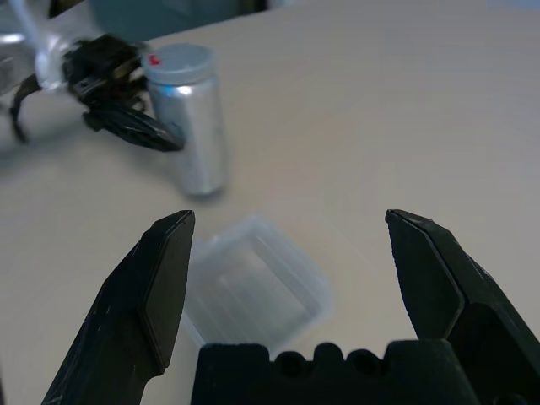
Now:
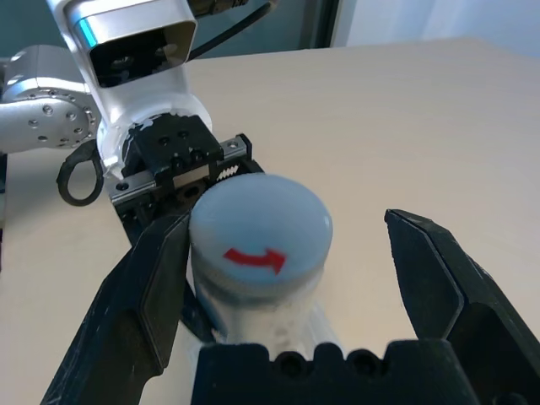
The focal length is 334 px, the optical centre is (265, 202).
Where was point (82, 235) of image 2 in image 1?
[55, 211]
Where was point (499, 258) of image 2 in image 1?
[430, 160]
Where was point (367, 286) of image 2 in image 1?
[317, 202]
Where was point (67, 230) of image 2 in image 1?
[40, 209]
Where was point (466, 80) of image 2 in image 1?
[395, 20]
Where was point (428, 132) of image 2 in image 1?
[362, 70]
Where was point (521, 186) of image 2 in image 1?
[447, 100]
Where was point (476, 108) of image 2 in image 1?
[405, 43]
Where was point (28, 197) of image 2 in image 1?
out of view
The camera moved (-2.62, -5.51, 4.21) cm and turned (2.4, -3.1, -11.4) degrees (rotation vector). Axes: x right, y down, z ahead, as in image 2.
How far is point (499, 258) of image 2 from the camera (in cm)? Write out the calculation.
In image 1: (430, 160)
Lens distortion: small
With the camera's turn undone = (430, 160) rotated by (-2.4, 3.1, 11.4) degrees = (456, 209)
Disparity in y = 209 − 258 = -49 px
Pixels from centre = 209 − 202 = 7 px
Depth = (focal length × move down − pixels from centre × move ahead) ÷ disparity = (334 × (-5.51) − 7 × 4.21) ÷ (-49) = (-1840.34 − 29.47) ÷ (-49) = -1869.81 ÷ (-49) = 38.2 cm
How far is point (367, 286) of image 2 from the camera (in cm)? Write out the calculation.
In image 1: (317, 202)
Lens distortion: small
With the camera's turn undone = (317, 202) rotated by (-2.4, 3.1, 11.4) degrees = (333, 228)
Disparity in y = 228 − 286 = -58 px
Pixels from centre = 228 − 202 = 26 px
Depth = (focal length × move down − pixels from centre × move ahead) ÷ disparity = (334 × (-5.51) − 26 × 4.21) ÷ (-58) = (-1840.34 − 109.46) ÷ (-58) = -1949.8 ÷ (-58) = 33.6 cm
